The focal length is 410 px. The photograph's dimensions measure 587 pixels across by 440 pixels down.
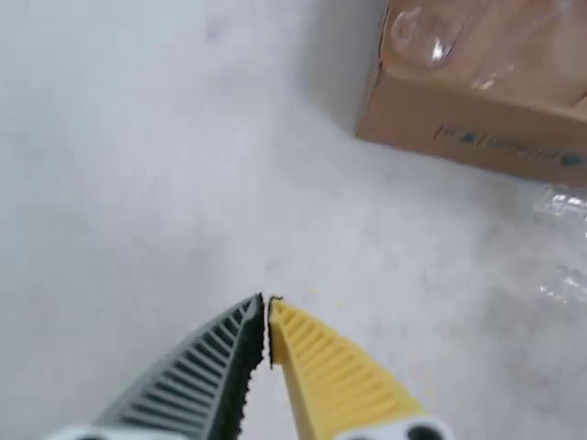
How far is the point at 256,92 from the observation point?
19.4cm

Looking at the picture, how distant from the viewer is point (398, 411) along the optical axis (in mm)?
86

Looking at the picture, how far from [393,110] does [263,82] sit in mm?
62

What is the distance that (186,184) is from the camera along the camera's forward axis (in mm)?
180

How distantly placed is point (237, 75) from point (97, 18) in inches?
2.86

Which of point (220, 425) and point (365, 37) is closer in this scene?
point (220, 425)

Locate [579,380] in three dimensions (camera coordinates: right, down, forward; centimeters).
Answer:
(12.0, 6.7, 17.4)

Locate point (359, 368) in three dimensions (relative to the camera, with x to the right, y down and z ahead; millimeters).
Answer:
(15, 34, 97)

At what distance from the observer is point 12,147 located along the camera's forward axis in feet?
0.59

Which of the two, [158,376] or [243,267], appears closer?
[158,376]

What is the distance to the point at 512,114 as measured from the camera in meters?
0.17

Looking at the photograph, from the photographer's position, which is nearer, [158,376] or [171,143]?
[158,376]

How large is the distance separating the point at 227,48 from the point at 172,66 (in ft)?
0.09

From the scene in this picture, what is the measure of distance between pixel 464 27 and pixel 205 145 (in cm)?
14.3

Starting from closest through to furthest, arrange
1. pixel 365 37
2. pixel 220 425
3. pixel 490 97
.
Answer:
pixel 220 425
pixel 490 97
pixel 365 37

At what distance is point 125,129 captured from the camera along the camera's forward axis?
0.606 feet

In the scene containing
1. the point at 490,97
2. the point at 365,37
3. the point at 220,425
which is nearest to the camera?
the point at 220,425

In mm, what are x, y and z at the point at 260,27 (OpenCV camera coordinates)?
(-17, -95, 204)

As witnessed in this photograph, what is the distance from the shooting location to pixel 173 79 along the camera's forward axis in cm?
19.3

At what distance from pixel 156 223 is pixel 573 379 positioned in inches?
7.42

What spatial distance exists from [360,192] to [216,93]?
3.18 inches

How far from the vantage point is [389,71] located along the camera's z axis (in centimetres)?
16.6

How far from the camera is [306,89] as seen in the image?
0.645 feet
